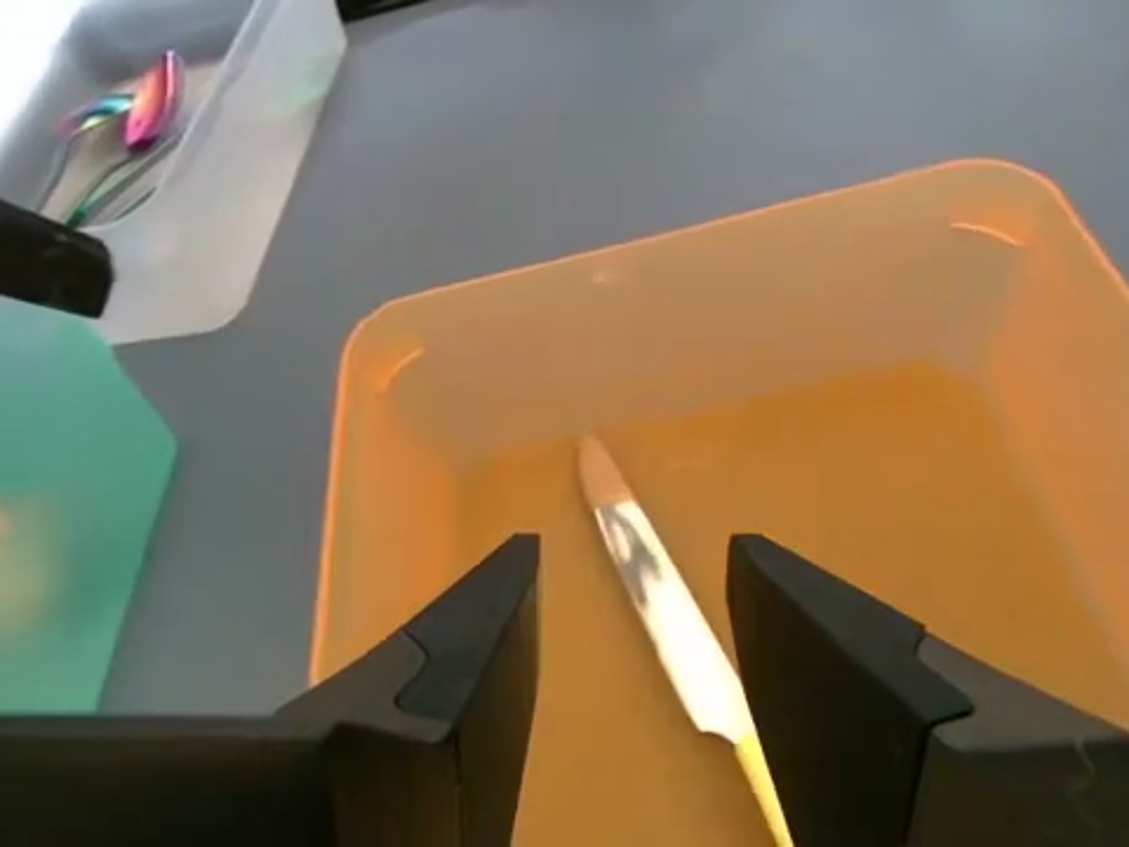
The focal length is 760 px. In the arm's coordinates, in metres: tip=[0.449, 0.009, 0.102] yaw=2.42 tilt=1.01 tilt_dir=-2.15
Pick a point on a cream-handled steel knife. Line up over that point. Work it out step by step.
Cream-handled steel knife: at (699, 669)
Going straight down, the gripper lands at: (700, 754)
Gap right in the picture: about 0.002 m
Gap up in the picture: about 0.020 m
Picture right, in the arm's axes = (cos(yaw), sin(yaw)) = (cos(2.42), sin(2.42)) = (-0.751, 0.661)
Picture up, in the arm's axes = (-sin(yaw), cos(yaw)) = (-0.661, -0.751)
Move = gap right * picture right + gap up * picture up = 0.002 * (-0.751, 0.661) + 0.020 * (-0.661, -0.751) = (-0.015, -0.014) m
Target = tip + move = (0.449, 0.009) + (-0.015, -0.014) = (0.434, -0.005) m
Distance to move = sqrt((-0.015)^2 + (-0.014)^2) = 0.021 m
Lined up before the move (within 0.02 m)? 0.021 >= 0.02, so no
